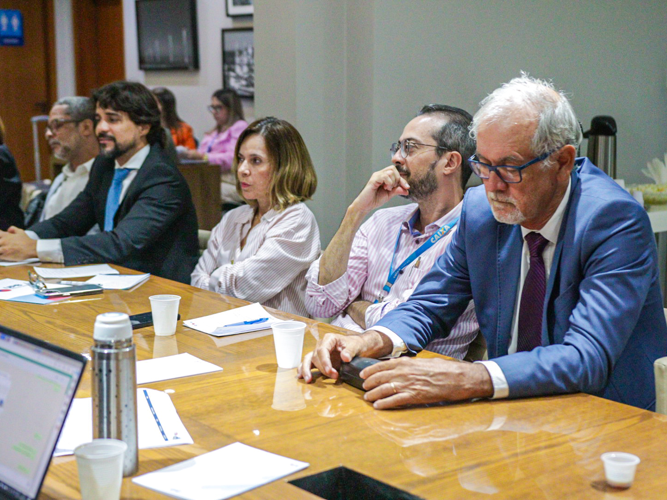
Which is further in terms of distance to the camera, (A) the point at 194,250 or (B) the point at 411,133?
(A) the point at 194,250

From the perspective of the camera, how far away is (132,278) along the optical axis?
2.63 meters

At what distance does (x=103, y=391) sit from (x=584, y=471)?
2.35 ft

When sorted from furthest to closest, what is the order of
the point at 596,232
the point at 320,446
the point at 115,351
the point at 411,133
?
the point at 411,133 > the point at 596,232 > the point at 320,446 > the point at 115,351

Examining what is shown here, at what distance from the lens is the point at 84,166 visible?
13.7ft

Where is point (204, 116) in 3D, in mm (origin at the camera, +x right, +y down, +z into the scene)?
(-1301, -1348, 7745)

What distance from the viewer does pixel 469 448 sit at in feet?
4.05

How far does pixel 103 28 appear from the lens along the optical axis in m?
8.86

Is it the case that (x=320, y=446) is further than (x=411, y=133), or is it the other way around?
(x=411, y=133)

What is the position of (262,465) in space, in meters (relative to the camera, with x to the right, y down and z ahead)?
(-0.11, 0.33, 1.17)

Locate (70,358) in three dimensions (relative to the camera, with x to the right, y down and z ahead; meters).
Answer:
(-0.33, 0.14, 0.96)

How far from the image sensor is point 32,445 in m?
0.99

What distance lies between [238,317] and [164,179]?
51.3 inches

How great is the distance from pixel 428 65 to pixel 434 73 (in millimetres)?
55

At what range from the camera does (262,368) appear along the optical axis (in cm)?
168

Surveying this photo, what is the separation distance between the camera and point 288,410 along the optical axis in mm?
1417

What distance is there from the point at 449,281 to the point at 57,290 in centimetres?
124

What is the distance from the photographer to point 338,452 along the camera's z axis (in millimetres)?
1222

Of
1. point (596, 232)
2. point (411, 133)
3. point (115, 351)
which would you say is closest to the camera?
point (115, 351)

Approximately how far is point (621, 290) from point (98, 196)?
2542 millimetres

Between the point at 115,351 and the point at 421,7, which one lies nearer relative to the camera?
the point at 115,351

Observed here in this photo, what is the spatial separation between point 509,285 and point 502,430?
60 cm

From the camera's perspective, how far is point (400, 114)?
3549 mm
